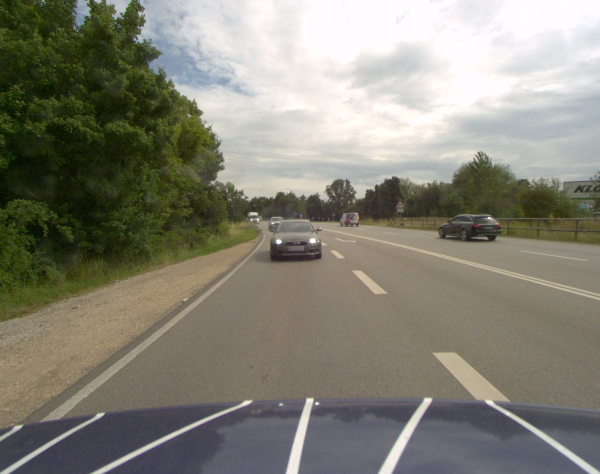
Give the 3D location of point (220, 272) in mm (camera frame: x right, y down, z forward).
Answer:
(-2546, 1155, 11453)

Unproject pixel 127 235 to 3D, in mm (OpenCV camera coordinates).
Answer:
(-6162, -71, 12699)

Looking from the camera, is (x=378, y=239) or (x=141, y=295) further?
(x=378, y=239)

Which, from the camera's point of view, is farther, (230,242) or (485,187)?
(485,187)

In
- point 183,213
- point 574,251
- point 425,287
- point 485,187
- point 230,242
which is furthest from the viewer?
point 485,187

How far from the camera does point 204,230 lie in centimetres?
2000

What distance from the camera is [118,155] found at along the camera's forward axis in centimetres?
1209

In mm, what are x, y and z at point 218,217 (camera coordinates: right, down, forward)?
(-5960, -1470, 25871)

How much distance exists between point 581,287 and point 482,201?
38.6 m

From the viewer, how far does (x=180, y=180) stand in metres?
19.4

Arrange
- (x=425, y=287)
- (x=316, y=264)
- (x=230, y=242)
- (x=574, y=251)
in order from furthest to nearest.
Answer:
(x=230, y=242), (x=574, y=251), (x=316, y=264), (x=425, y=287)

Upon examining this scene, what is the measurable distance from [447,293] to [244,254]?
36.1 ft

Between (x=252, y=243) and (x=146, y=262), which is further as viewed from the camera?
(x=252, y=243)

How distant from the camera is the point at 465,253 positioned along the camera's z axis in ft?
46.0

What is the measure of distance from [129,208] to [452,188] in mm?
51108

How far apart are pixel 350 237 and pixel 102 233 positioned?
17188 millimetres

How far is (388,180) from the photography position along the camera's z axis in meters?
62.8

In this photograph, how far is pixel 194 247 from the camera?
19.9 metres

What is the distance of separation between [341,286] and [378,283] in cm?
89

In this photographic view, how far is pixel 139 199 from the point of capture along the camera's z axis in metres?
13.2

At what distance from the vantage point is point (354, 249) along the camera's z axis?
655 inches

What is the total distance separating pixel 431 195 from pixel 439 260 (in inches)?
2283

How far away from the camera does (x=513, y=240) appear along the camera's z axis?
1757cm
